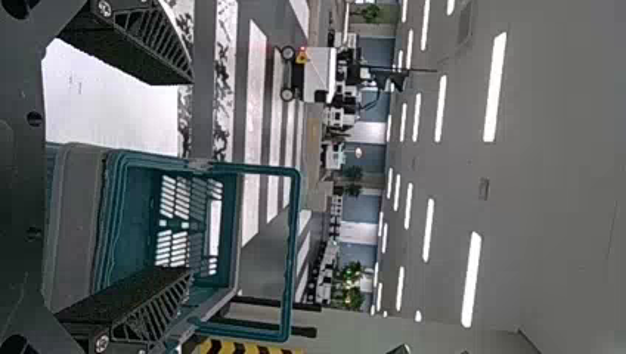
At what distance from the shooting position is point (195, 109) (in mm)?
2132

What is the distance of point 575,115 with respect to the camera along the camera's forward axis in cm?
240.1

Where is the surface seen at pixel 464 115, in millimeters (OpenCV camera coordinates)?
(2308, -915, 4870)

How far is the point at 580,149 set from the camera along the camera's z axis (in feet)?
7.586

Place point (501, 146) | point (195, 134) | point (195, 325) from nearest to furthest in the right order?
point (195, 325)
point (195, 134)
point (501, 146)

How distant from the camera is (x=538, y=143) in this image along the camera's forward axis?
9.377 ft

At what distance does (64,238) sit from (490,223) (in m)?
4.135

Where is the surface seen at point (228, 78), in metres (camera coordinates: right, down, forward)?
(-0.694, -0.791, 2.611)

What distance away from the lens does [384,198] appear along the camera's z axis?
1249.0cm

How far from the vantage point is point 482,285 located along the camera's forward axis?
3.730 meters

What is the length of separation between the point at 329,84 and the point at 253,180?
69.49 inches

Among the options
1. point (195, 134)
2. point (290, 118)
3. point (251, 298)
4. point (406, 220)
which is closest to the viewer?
point (195, 134)

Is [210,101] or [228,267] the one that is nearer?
[228,267]

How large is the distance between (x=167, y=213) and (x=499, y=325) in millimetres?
3777

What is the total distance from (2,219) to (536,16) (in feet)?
13.291

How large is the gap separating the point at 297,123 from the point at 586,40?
4.158 meters

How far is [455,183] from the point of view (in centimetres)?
501.5

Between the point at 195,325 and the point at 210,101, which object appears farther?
the point at 210,101

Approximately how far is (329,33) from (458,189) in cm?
542.5

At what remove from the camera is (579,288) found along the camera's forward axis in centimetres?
221.4

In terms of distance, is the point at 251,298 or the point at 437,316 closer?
the point at 251,298

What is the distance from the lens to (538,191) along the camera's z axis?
2799 millimetres

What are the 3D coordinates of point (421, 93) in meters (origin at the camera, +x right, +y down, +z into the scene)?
(2.732, -2.070, 8.059)
